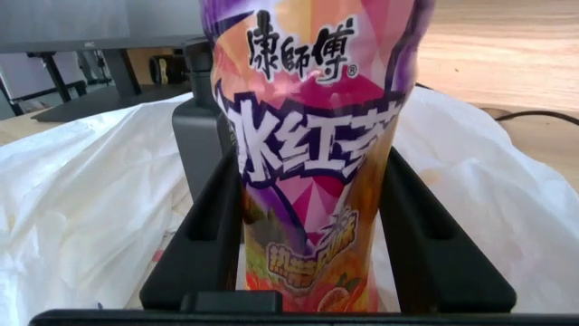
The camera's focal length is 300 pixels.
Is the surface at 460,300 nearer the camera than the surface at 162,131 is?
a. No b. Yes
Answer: b
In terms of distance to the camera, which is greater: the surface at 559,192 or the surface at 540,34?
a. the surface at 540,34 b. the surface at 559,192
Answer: a
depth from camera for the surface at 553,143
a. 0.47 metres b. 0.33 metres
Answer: b
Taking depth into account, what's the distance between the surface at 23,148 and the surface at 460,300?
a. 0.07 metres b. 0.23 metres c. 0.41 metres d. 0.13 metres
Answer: b
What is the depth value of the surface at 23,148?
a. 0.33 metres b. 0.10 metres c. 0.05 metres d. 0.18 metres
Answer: d
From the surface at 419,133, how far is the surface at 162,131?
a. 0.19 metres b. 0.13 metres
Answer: a
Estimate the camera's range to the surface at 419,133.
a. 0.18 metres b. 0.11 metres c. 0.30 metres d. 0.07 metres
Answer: a
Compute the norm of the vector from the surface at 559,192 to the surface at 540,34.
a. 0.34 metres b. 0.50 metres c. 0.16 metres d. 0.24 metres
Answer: a
